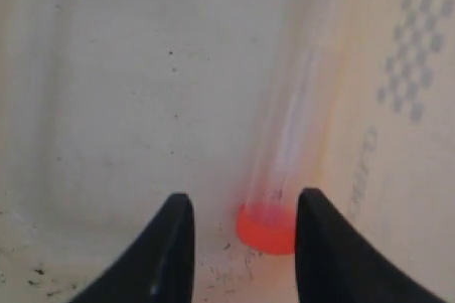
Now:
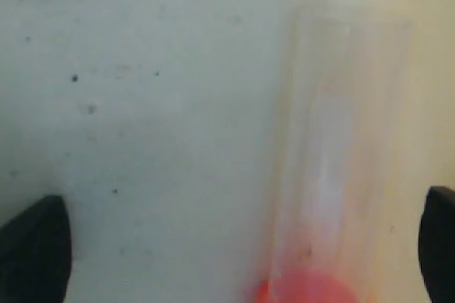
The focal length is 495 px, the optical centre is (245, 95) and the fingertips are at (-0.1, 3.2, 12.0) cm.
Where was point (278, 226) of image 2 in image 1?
[254, 175]
